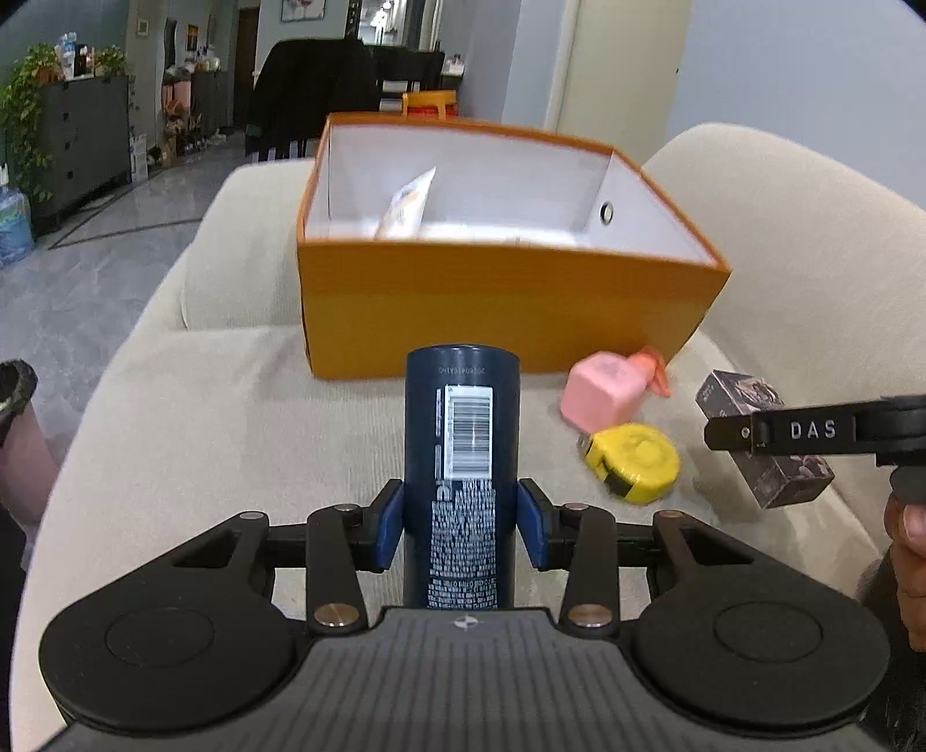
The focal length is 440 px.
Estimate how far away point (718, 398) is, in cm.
22.3
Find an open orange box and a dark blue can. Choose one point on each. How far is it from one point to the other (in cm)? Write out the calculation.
Open orange box: pixel (497, 301), depth: about 24.8 cm
Dark blue can: pixel (461, 463), depth: about 12.7 cm
Difference across the image: about 7.5 cm
Depth difference = 24.8 - 12.7 = 12.1 cm
Straight-line distance = sqrt(difference across the image^2 + depth difference^2) = sqrt(7.5^2 + 12.1^2) = 14.2 cm
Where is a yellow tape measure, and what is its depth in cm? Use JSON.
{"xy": [634, 459], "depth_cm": 23.2}
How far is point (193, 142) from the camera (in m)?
3.396
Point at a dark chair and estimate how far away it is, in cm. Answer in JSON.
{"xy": [312, 87], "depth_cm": 155.3}
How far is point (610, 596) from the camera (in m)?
0.066
